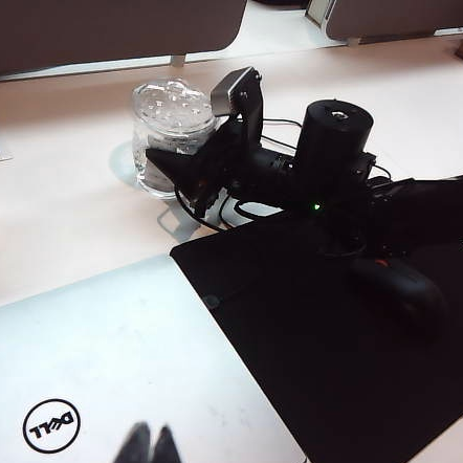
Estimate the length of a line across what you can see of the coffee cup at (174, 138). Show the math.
Real size ≈ 8.0 cm
Edge pixels: (133, 138), (206, 138)
Apparent size = 206 − 133 = 73 px
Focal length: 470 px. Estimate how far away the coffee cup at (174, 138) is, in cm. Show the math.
Depth = focal length × real size / apparent size = 470 × 8.0 / 73 = 51.5 cm
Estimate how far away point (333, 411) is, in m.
0.420
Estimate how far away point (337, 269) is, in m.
0.536
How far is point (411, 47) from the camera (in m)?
1.012
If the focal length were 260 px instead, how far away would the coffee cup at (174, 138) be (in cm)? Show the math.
Depth = focal length × real size / apparent size = 260 × 8.0 / 73 = 28.5 cm
